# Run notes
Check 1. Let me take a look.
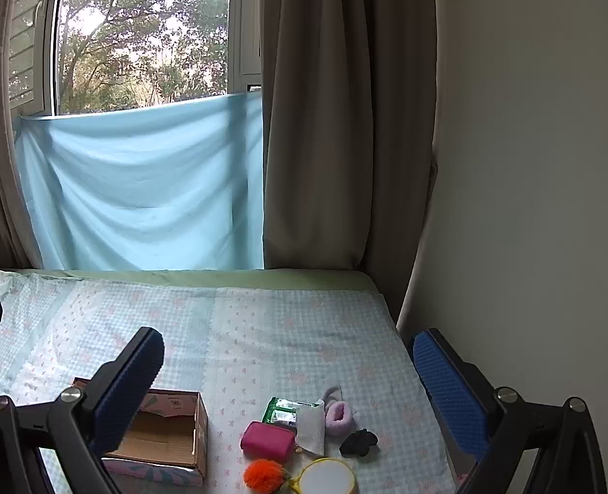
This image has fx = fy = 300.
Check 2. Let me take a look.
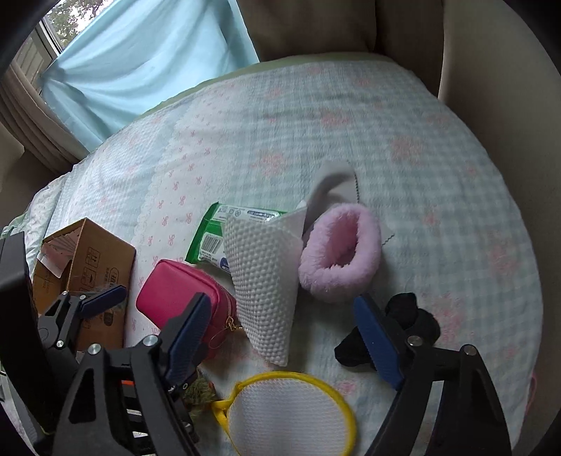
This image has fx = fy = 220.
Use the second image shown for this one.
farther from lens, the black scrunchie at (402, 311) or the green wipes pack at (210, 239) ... the green wipes pack
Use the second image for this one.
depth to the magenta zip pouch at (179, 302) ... 16 centimetres
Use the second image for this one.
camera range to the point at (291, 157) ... 25 centimetres
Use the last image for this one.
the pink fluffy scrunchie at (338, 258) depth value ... 15 centimetres
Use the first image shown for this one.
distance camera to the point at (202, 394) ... 61 centimetres
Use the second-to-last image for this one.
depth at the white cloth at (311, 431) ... 51 centimetres
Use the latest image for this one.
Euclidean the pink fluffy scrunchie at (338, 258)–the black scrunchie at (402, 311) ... 6 centimetres
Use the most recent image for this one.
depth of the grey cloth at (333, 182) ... 21 centimetres
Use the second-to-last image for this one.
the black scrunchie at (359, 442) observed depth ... 49 centimetres
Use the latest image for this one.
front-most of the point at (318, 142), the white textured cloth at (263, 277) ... the white textured cloth at (263, 277)
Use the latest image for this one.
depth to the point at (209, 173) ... 28 centimetres
